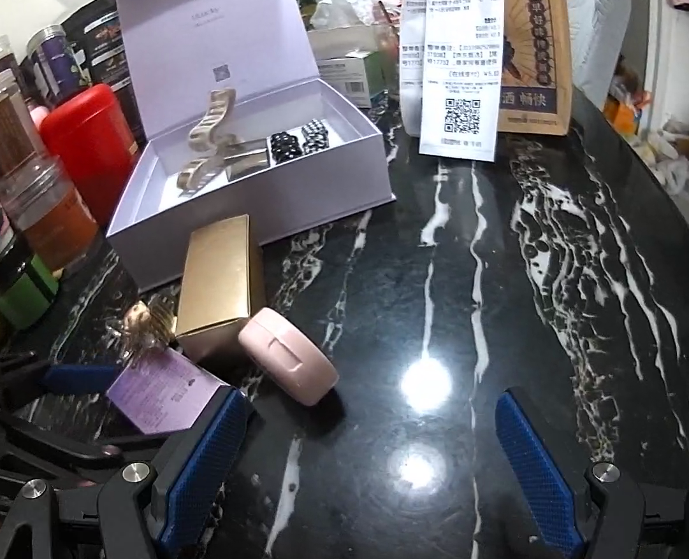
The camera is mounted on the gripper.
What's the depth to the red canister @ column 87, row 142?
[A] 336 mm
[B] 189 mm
A
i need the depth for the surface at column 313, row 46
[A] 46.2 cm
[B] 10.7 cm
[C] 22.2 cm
A
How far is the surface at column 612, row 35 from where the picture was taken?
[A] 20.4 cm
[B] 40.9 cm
B
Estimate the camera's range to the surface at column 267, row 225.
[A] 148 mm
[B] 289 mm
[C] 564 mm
B
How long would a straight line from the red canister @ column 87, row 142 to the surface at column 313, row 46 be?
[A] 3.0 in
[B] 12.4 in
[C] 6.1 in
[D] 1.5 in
B
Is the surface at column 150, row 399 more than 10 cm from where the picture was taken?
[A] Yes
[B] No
A
